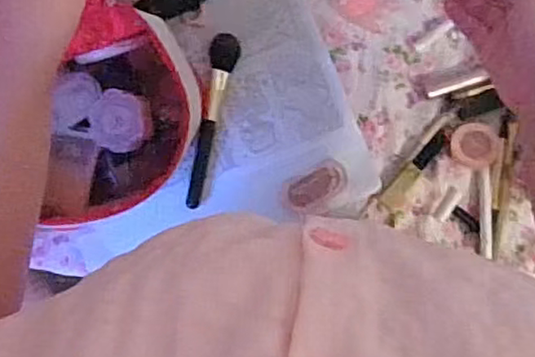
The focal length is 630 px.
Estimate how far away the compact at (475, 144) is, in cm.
60.3
